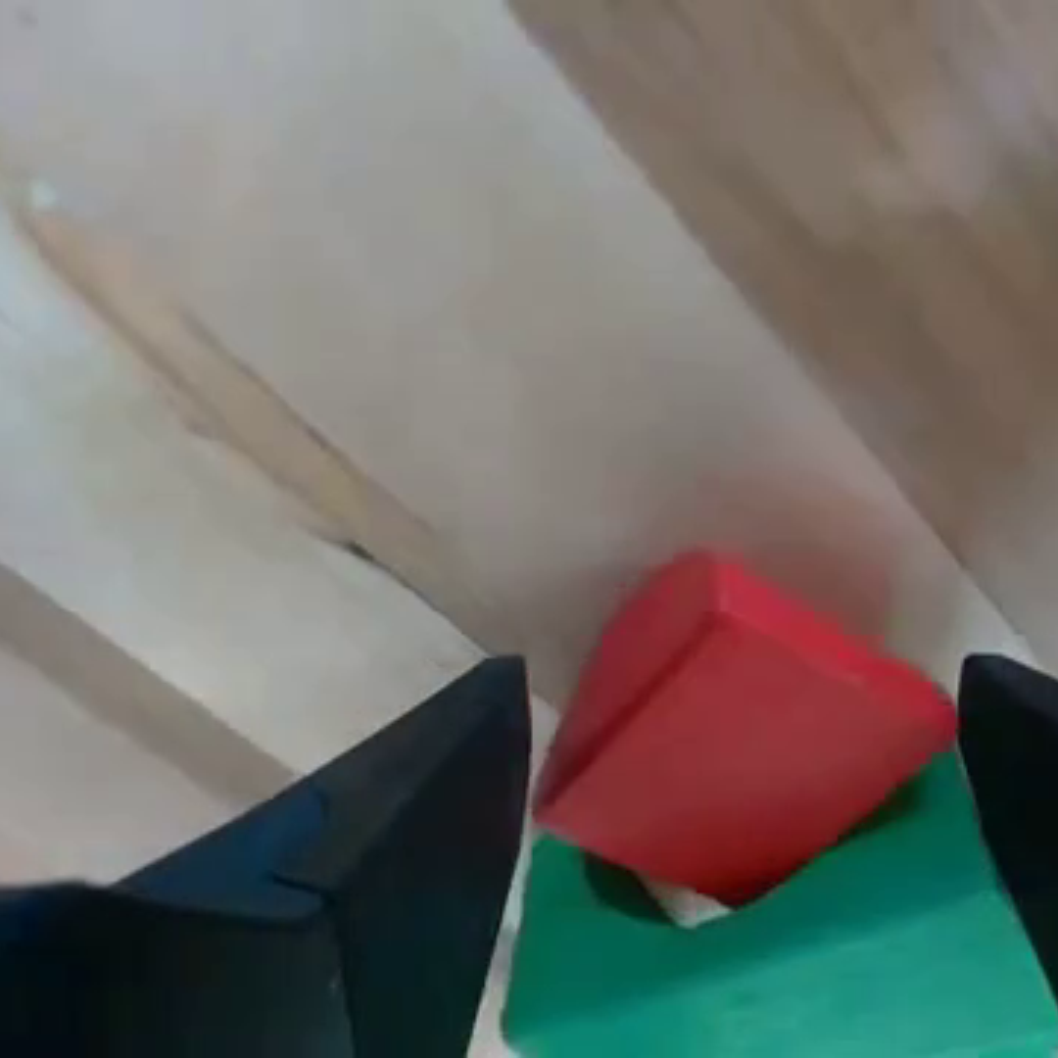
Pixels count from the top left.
(1) Please work out how wide the red block @ (750, 730) is. Answer in a sentence.
Solution: The width of the red block @ (750, 730) is 1.3 inches.
(2) Estimate the distance that separates the red block @ (750, 730) and the green block @ (874, 965). Answer in a sentence.
Solution: The estimated distance from the green block @ (874, 965) to the red block @ (750, 730) is 1.1 inches.
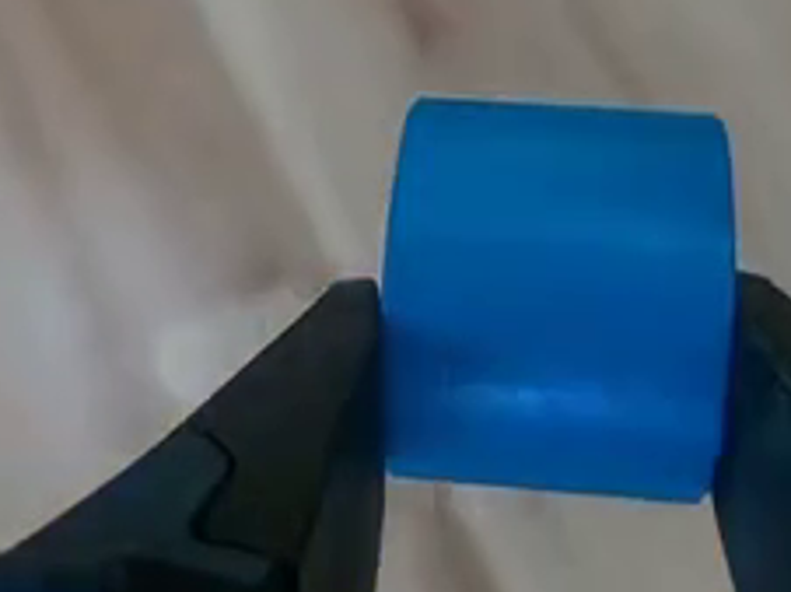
(3) Please work out how wide the small blue block is. Answer in a sentence.
Solution: The width of the small blue block is 1.1 inches.
